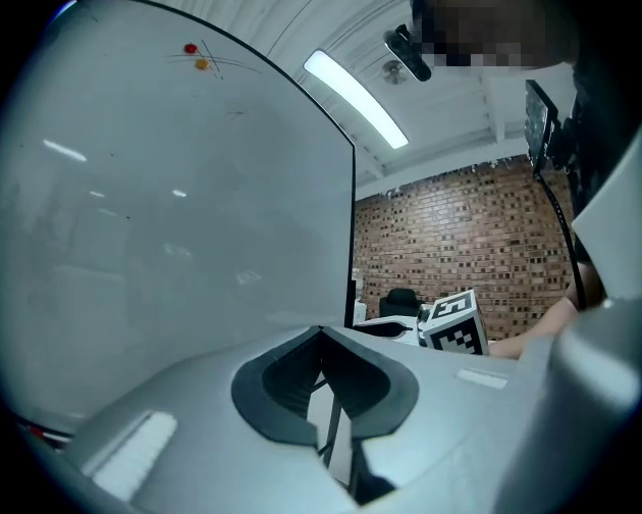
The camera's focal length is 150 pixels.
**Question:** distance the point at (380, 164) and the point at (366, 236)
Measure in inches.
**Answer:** 46.5 in

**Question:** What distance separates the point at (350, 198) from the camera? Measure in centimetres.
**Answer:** 52.2 cm

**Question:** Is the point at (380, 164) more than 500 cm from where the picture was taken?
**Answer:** No

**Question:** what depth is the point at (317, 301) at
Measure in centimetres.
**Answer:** 38.3 cm

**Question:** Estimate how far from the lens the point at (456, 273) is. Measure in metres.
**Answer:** 1.283 m

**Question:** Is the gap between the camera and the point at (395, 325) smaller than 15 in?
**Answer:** Yes

